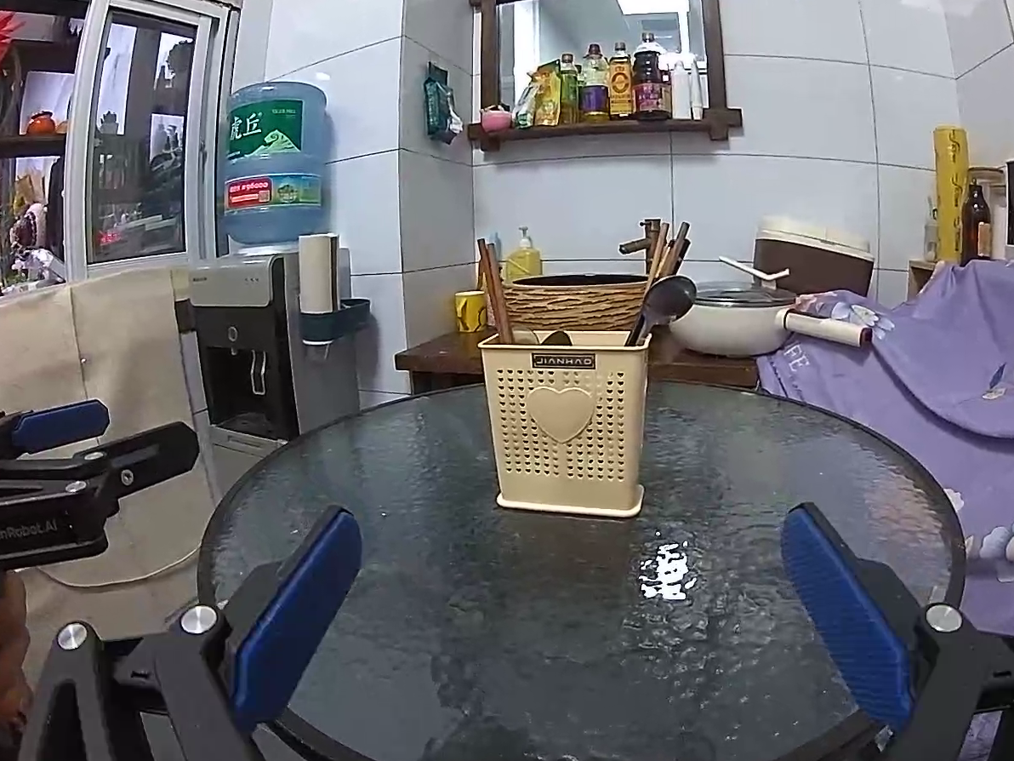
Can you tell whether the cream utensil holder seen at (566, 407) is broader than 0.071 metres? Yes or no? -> Yes.
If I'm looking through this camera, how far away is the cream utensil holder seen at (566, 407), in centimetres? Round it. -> It's 44 centimetres away.
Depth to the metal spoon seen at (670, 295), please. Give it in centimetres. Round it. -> The camera is 45 centimetres from the metal spoon seen at (670, 295).
